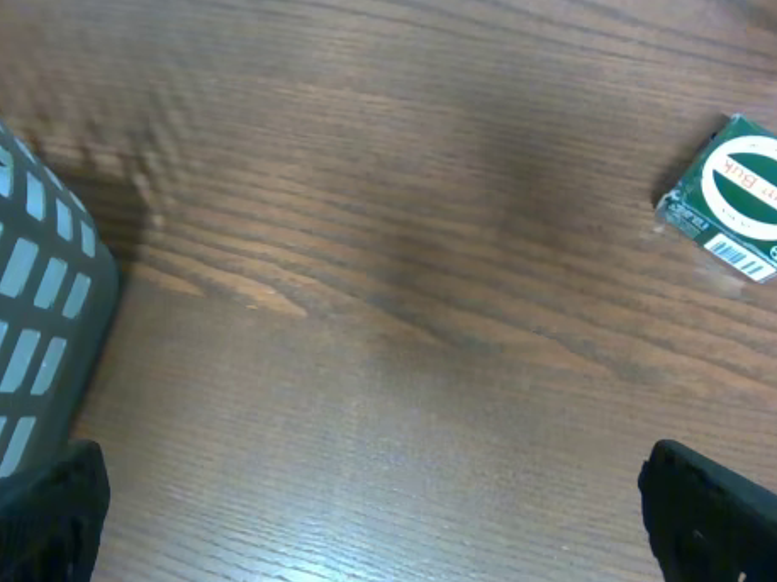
(1) how far forward along the approach axis is the round white label at [760, 145] relative to the finger tips
(Unit: meters)
Solution: 0.212
(2) what in-plane offset gets the end effector aligned with the round white label at [760, 145] in the wrist cam view
(Unit: meters)
Solution: 0.201 right and 0.011 up
(3) Robot, how far are your fingertips from the small green box at [757, 192] in meters?
Solution: 0.276
